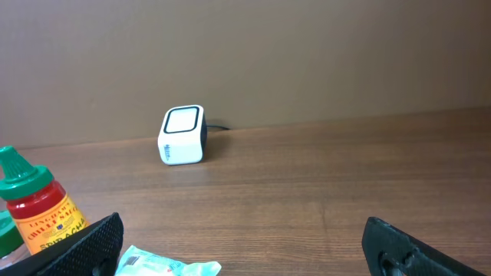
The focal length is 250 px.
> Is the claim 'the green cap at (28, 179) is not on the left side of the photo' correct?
no
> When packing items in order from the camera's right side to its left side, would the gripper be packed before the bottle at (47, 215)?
yes
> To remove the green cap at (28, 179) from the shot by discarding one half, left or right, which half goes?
left
